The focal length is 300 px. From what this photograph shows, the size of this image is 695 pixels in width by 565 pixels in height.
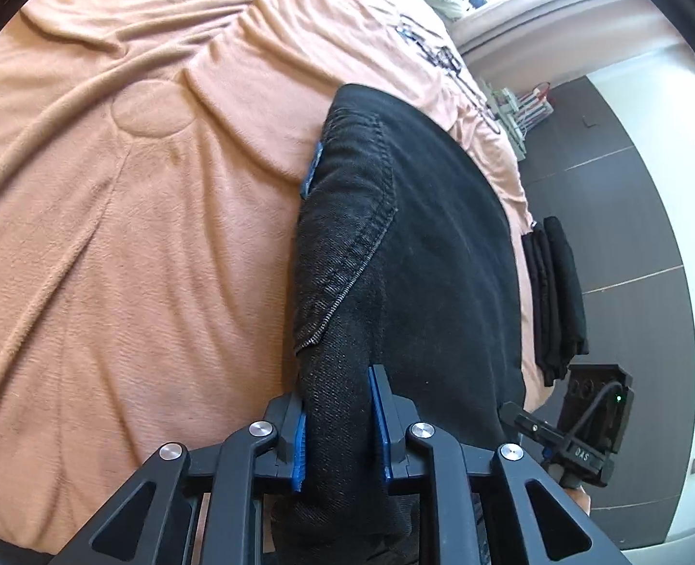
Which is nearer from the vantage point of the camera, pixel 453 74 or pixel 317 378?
pixel 317 378

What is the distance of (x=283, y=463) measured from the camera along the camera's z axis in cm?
6.5

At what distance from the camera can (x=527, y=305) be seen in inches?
19.28

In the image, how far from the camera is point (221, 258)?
0.142 metres

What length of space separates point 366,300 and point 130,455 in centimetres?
12.4

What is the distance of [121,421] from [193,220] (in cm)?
10.4

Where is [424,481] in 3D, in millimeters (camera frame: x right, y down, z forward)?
(20, 49, 60)

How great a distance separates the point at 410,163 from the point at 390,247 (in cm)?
7.0

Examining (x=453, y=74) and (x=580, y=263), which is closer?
(x=453, y=74)

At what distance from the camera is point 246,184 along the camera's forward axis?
16.2 centimetres

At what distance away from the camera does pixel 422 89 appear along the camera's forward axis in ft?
1.293

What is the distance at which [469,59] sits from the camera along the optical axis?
3.797 feet

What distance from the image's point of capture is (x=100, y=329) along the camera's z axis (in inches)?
3.69

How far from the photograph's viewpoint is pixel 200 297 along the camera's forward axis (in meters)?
0.130

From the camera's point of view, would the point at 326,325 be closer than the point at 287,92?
Yes

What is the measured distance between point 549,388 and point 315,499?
673 millimetres

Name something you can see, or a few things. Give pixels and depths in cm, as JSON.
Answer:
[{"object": "orange blanket", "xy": [119, 250], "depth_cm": 10.7}]

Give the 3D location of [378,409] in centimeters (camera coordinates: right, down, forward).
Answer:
(1.0, 4.0, 8.8)
